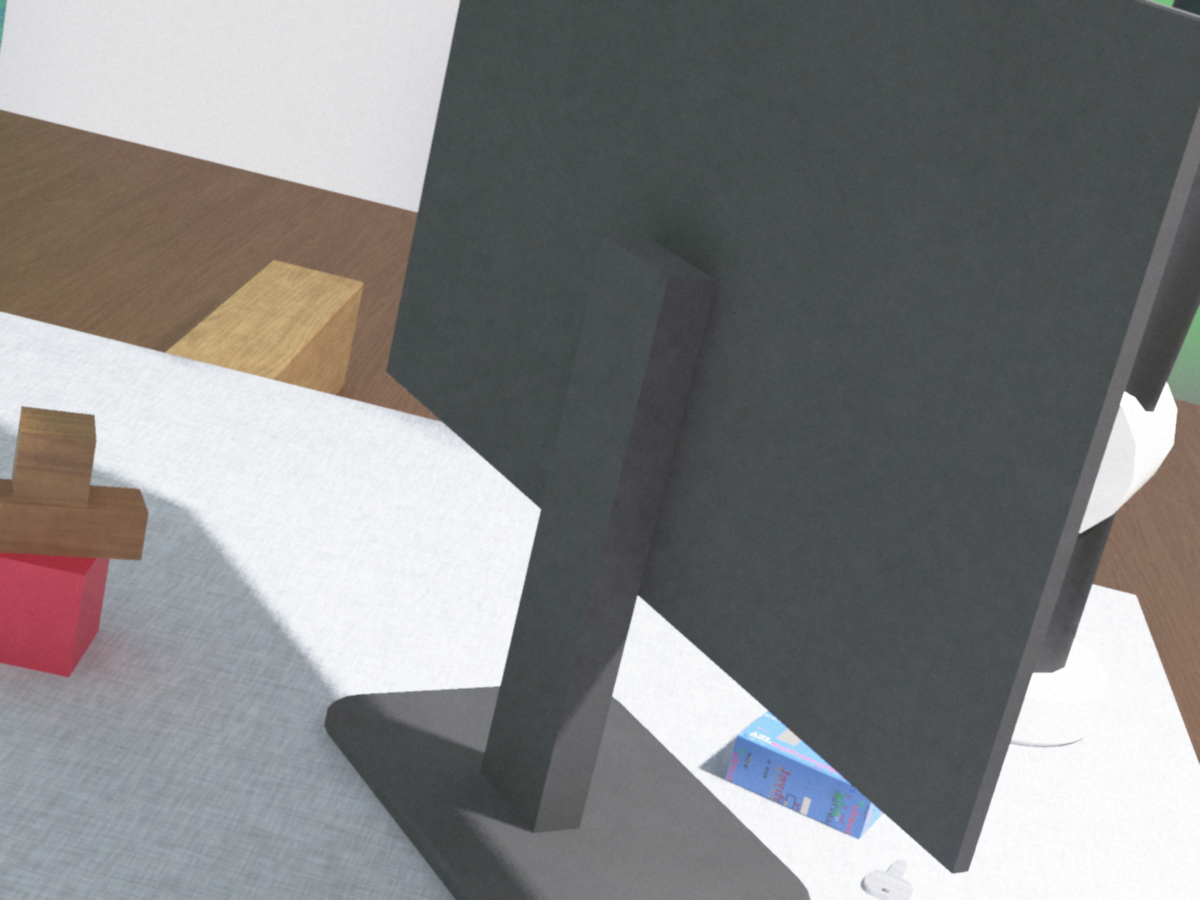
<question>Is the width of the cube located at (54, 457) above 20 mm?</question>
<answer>yes</answer>
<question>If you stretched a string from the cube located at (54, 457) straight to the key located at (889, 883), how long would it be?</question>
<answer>roughly 450 mm</answer>
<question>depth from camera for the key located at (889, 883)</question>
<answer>roughly 987 mm</answer>
